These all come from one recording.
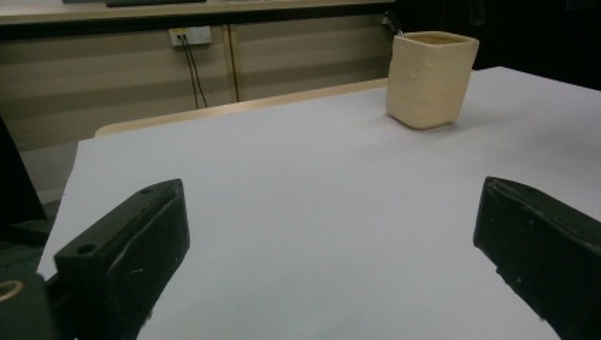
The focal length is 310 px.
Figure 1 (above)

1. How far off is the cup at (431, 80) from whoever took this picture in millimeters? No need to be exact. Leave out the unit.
364
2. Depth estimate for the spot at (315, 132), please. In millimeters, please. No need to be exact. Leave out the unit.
408
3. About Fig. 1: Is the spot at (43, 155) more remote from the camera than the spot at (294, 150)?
Yes
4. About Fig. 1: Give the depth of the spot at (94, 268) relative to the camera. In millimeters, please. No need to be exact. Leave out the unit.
57
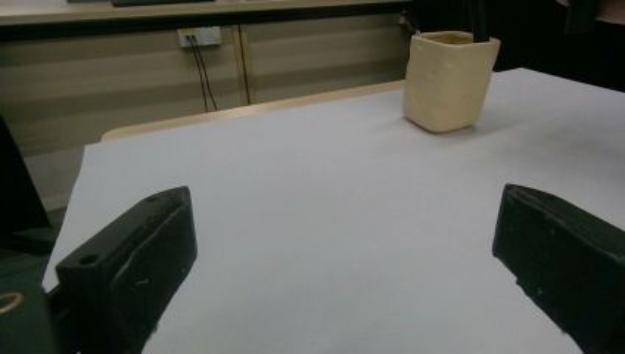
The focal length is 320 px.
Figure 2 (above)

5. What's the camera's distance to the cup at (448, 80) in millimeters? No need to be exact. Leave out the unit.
365
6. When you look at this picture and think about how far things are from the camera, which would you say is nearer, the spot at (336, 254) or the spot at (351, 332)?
spot at (351, 332)
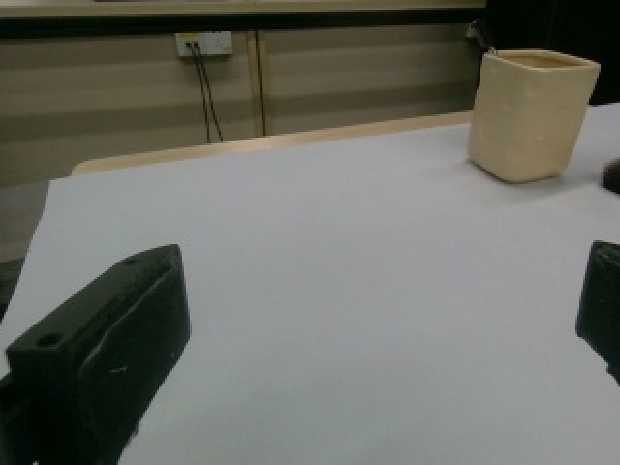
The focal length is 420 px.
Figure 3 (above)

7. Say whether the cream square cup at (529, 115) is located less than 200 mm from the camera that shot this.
No
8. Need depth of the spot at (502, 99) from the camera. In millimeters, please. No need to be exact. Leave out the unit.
368
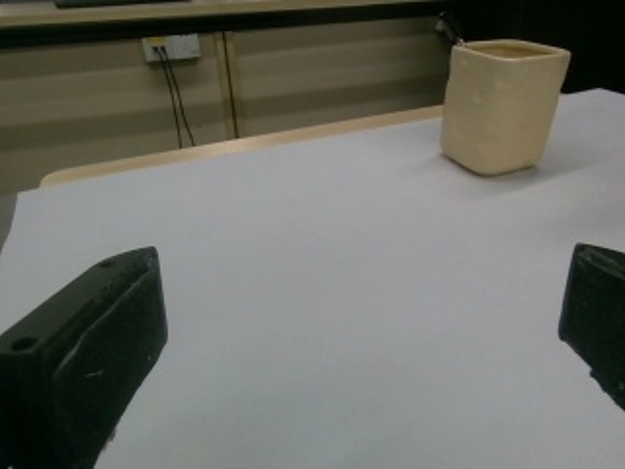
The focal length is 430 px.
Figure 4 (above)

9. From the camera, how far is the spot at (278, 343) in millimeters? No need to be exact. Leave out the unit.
239
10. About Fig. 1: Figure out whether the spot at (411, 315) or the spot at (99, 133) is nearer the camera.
spot at (411, 315)
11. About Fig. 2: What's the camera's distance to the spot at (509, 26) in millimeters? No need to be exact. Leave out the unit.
1100
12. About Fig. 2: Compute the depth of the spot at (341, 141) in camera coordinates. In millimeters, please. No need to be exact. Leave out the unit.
397
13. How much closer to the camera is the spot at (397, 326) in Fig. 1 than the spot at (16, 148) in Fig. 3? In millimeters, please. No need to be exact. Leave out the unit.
1163
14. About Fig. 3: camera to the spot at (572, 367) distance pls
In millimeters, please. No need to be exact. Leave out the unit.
215
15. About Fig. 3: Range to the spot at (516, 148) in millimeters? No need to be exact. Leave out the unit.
372
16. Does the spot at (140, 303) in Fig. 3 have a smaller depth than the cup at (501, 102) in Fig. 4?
Yes
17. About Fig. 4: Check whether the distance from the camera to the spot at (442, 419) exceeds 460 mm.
No
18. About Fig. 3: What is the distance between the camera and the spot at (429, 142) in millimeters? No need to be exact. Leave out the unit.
487
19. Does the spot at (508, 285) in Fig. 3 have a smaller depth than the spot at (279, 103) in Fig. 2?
Yes
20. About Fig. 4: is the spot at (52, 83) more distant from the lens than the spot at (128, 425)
Yes
